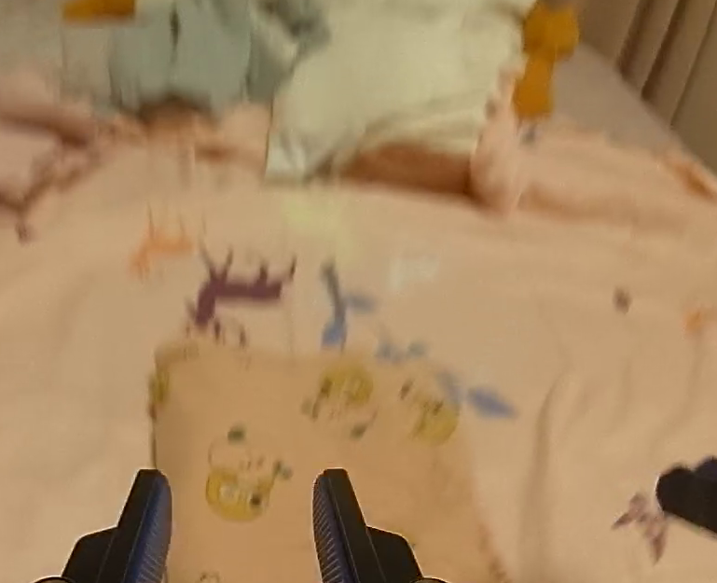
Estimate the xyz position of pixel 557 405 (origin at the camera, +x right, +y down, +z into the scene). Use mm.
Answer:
(158, 85, 429)

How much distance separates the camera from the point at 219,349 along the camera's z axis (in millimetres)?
368

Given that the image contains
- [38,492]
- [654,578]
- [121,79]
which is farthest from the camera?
[121,79]

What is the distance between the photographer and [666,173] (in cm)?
81.5

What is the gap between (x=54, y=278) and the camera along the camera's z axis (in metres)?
0.393

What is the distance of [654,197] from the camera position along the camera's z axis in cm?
75.8

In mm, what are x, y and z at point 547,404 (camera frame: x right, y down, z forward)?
(150, 84, 427)

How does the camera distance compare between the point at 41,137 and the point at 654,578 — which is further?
the point at 41,137

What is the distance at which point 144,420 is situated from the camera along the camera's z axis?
325 mm

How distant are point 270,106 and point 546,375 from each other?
0.406m

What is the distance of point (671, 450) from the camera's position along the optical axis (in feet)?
1.429

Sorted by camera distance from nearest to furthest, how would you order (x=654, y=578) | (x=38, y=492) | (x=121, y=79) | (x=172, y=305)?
(x=38, y=492)
(x=654, y=578)
(x=172, y=305)
(x=121, y=79)

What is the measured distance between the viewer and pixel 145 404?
1.098ft

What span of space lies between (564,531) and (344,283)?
0.265m

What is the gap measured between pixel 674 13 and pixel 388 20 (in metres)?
1.276

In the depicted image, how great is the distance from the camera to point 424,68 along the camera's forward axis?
1.928ft

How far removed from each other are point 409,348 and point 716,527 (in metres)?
0.295

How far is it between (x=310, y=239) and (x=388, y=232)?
82mm

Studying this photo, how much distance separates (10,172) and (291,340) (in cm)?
28.9

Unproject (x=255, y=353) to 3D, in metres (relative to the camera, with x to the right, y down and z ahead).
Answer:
(-0.067, 0.041, 0.375)

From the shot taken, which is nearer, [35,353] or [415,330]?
[35,353]

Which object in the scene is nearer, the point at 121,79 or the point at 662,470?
the point at 662,470

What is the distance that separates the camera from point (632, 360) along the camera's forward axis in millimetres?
518
